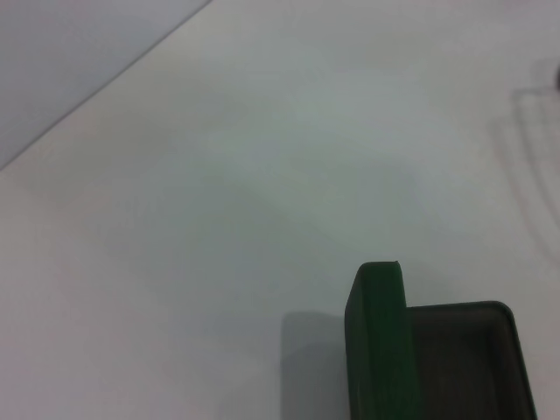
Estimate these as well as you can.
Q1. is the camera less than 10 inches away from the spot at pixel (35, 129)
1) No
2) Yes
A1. 1) No

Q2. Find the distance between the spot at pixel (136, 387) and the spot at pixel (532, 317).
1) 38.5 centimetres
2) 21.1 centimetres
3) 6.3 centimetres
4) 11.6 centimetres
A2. 2) 21.1 centimetres

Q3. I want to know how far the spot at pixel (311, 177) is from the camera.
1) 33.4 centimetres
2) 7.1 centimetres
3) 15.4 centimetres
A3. 1) 33.4 centimetres

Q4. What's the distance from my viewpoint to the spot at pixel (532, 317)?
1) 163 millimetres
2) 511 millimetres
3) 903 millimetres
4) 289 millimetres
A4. 4) 289 millimetres

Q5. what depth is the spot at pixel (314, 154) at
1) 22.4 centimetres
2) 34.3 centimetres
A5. 2) 34.3 centimetres

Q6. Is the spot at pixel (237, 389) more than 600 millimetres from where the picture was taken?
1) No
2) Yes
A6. 1) No

